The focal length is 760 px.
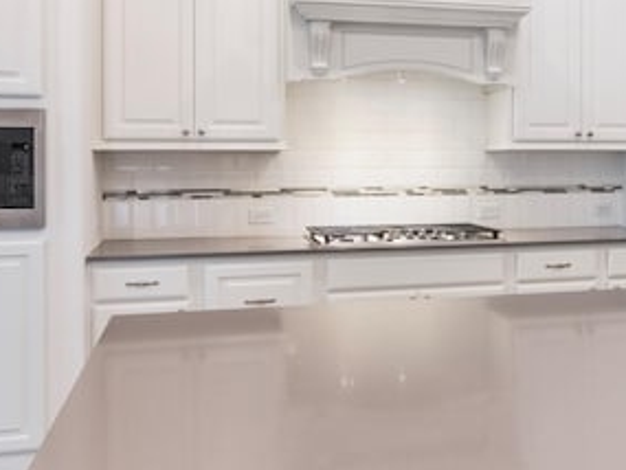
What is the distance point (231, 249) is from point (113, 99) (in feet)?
2.53

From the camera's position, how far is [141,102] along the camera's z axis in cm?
317

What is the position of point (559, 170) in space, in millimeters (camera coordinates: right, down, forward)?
(1257, -330, 3762)

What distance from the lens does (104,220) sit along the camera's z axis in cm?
344

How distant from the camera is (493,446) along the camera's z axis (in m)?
0.74

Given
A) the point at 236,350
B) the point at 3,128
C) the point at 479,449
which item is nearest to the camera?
the point at 479,449

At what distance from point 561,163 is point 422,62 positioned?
99 cm

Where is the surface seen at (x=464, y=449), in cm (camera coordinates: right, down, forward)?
(15, 21, 74)

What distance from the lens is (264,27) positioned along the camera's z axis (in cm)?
321

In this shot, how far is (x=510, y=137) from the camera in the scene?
344 centimetres

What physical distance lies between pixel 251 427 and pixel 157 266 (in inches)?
87.6

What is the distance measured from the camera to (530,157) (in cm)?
374

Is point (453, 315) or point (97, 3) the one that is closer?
point (453, 315)

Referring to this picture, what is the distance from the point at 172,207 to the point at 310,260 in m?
0.78

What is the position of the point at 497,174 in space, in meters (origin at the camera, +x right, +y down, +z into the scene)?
(0.92, -0.30, 3.72)

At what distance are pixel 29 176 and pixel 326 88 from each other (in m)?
1.34

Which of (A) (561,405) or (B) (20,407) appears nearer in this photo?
(A) (561,405)

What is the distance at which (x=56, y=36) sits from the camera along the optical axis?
2927 millimetres

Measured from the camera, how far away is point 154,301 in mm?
2996

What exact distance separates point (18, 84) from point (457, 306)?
2064 mm

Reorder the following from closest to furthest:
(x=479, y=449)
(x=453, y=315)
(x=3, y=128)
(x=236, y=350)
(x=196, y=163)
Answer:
(x=479, y=449), (x=236, y=350), (x=453, y=315), (x=3, y=128), (x=196, y=163)

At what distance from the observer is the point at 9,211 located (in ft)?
9.62
